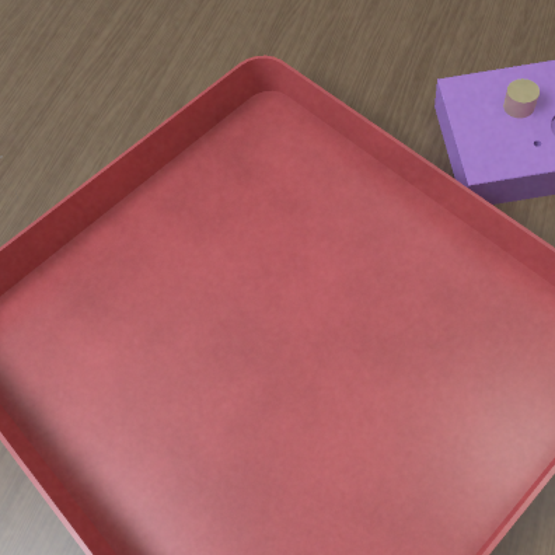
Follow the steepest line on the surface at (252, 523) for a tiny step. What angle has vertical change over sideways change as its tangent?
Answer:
0 degrees
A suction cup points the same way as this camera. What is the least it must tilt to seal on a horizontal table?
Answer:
29 degrees
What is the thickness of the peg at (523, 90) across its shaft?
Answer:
1.8 centimetres
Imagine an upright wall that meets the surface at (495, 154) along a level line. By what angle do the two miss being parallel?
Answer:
90 degrees
